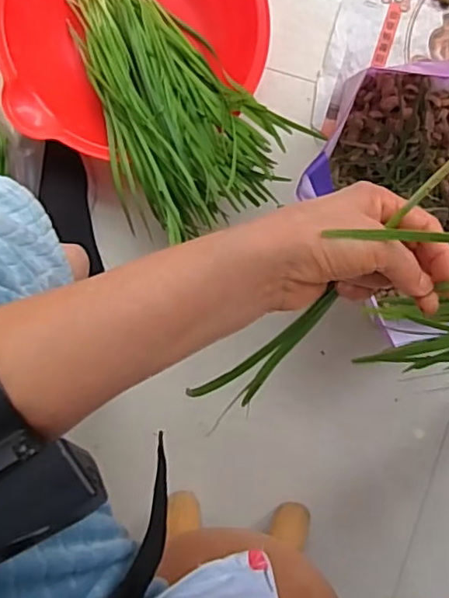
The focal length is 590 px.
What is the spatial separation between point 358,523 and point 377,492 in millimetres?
50

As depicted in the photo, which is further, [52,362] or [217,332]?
[217,332]

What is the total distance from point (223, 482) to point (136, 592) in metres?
0.408

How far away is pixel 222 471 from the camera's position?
0.825 m

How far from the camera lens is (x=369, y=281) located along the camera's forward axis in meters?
0.333

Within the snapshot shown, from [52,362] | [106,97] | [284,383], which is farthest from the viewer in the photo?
[284,383]

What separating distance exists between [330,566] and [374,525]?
80 mm

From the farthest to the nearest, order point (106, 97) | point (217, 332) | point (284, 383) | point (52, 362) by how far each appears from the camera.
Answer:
point (284, 383), point (106, 97), point (217, 332), point (52, 362)

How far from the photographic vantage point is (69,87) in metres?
0.713

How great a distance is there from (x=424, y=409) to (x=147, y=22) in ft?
1.959

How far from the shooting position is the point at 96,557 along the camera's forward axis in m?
0.421

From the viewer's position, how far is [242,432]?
81.3cm

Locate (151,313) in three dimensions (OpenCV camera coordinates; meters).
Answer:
(-0.032, 0.006, 0.290)

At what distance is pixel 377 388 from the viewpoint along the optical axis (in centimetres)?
77.9

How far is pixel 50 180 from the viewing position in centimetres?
73.0

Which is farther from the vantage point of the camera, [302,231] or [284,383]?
[284,383]

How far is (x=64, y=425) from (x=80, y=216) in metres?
0.488

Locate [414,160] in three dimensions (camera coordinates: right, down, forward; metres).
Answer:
(0.219, -0.160, 0.645)

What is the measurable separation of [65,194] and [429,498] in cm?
62.0

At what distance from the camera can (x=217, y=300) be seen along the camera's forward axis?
0.985 feet

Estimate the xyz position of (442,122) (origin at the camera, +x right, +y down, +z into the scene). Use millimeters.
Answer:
(261, -211, 663)

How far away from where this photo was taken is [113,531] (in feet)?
1.507
